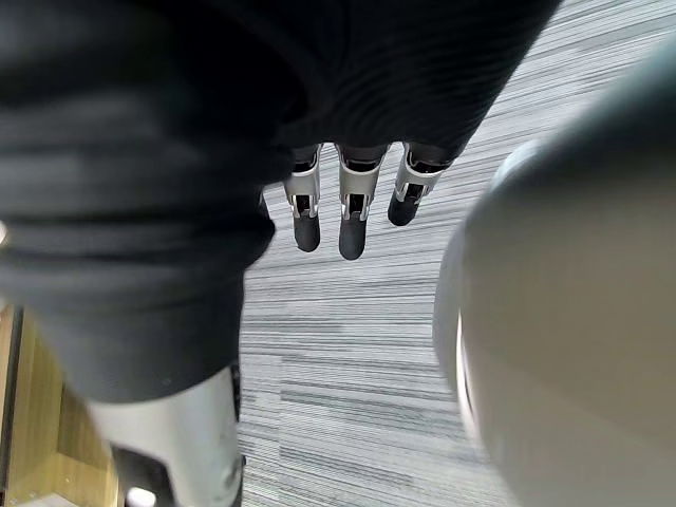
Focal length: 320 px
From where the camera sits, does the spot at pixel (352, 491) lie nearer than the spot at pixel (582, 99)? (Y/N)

N

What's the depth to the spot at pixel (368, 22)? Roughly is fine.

About 41 mm

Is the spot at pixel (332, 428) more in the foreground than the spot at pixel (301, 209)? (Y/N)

N

